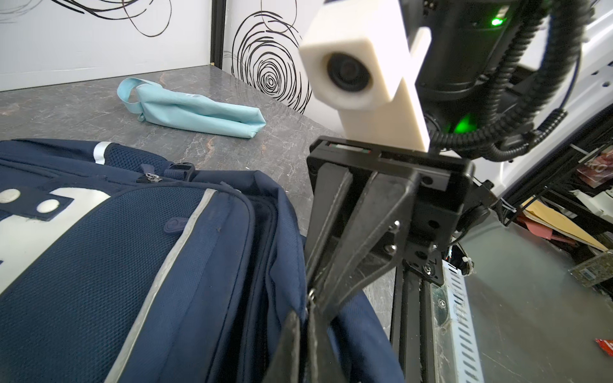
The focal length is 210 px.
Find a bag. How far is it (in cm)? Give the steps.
Pixel: (175, 109)
Endpoints: (185, 129), (194, 94)
Size in pixels = √((194 - 185)² + (129 - 94)²) = 36 px
Actual size ≈ 6.8 cm
Distance from the camera = focal length · actual size / size in pixels = 210 · 6.8 / 36 = 39.7 cm
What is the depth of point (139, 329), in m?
0.129
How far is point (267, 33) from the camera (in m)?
0.669
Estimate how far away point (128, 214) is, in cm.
18.6
